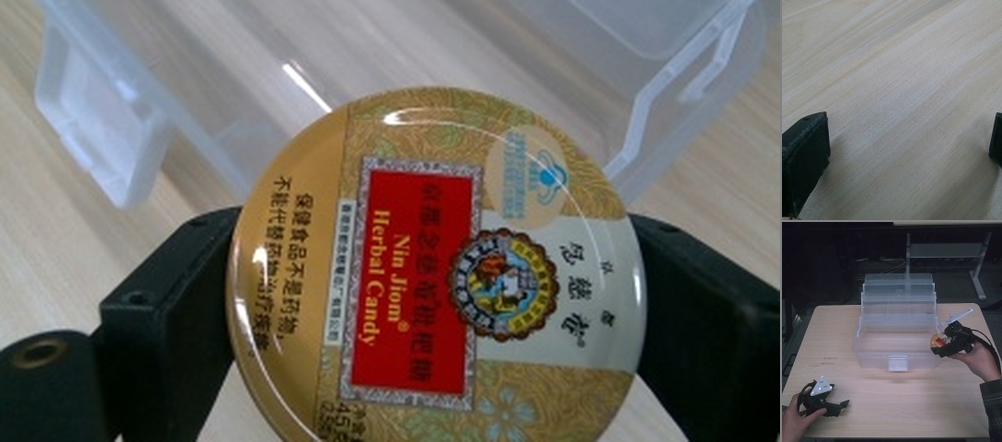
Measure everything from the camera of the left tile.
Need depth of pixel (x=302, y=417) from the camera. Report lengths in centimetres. ~6.7 centimetres
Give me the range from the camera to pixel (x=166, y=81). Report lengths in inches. ~10.6 inches
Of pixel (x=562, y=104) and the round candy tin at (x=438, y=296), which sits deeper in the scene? Pixel (x=562, y=104)
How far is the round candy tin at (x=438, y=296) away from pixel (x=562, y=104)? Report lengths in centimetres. ~24.9 centimetres
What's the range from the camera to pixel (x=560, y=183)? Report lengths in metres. ~0.074 metres
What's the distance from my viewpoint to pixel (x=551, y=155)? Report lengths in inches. ~2.9 inches
